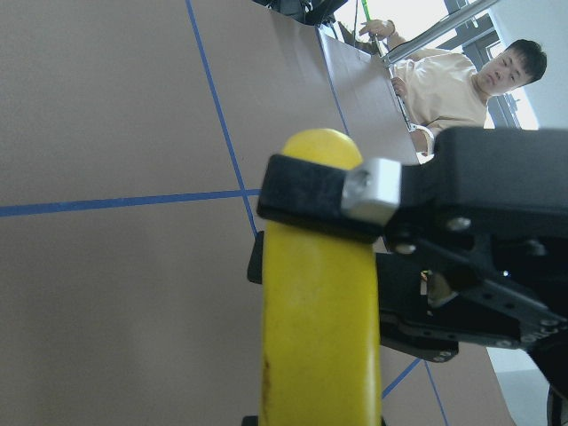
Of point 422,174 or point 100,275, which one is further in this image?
point 100,275

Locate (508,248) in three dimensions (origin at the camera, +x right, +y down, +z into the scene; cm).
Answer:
(8.1, 1.2, 14.8)

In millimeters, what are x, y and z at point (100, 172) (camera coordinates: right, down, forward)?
(-206, -47, 462)

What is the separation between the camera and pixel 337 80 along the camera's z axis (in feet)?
3.26

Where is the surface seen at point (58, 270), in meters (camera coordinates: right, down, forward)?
(-0.218, 0.054, 0.398)

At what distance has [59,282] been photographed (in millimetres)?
395

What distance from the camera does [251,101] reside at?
0.71 meters

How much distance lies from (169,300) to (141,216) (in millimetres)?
103

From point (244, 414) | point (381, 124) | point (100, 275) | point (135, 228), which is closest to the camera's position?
point (100, 275)

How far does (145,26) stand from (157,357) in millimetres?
446

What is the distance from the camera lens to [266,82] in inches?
29.99

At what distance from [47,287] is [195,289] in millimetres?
169

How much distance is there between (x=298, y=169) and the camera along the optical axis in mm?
146

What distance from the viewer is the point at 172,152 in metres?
0.55

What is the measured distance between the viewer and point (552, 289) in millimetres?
157

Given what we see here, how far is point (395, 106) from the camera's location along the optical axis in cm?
123.7

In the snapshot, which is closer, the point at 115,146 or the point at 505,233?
the point at 505,233

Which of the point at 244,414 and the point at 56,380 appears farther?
the point at 244,414

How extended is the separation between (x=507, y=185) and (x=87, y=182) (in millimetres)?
429

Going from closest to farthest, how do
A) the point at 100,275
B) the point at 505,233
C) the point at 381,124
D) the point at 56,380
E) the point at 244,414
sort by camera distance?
the point at 505,233 → the point at 56,380 → the point at 100,275 → the point at 244,414 → the point at 381,124

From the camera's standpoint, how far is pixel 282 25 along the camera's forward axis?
874mm

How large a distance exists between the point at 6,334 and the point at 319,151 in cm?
34.0

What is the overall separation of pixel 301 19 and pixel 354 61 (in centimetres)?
17.7
